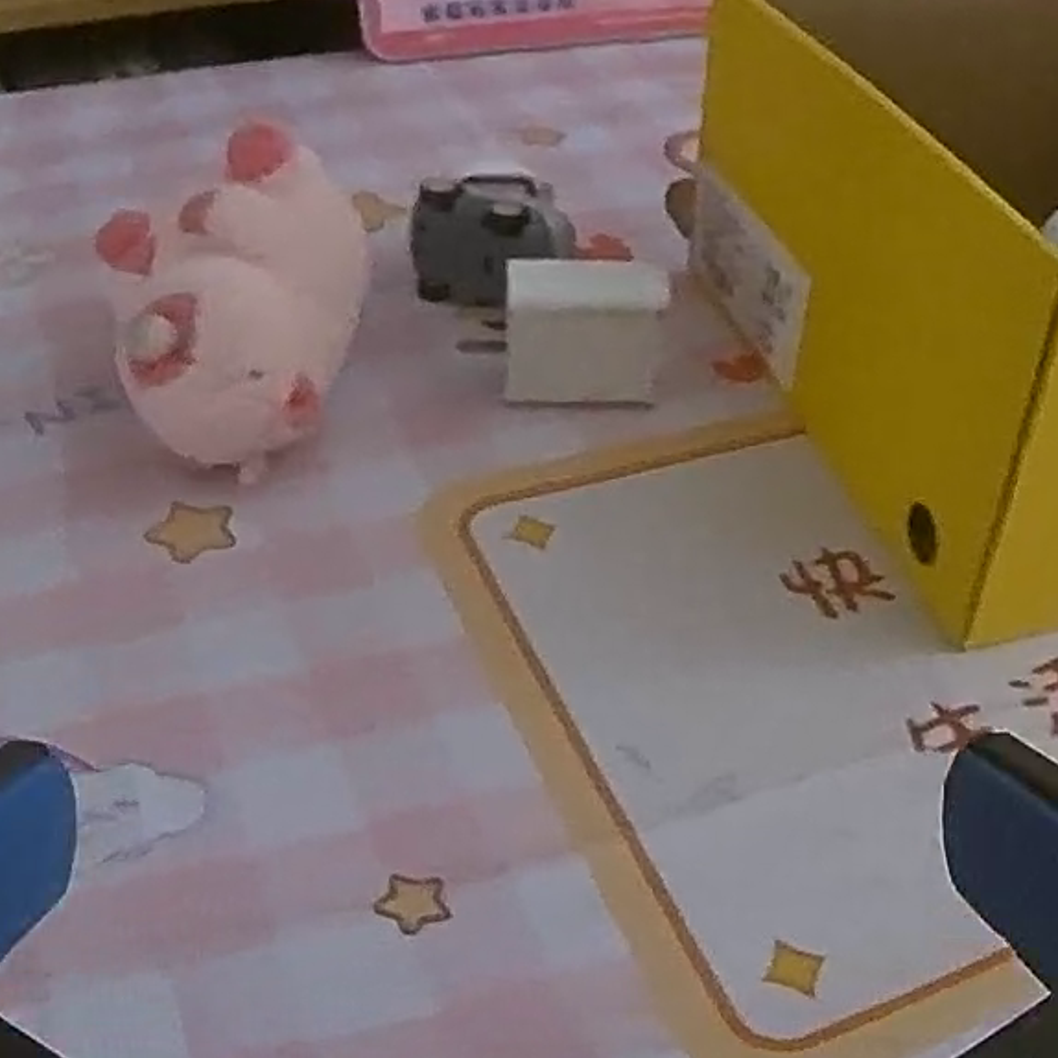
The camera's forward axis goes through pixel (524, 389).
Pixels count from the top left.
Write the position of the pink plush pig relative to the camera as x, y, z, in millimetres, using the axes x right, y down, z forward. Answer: (-78, -32, 389)
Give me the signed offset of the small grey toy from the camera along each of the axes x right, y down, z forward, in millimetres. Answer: (-9, -64, 477)
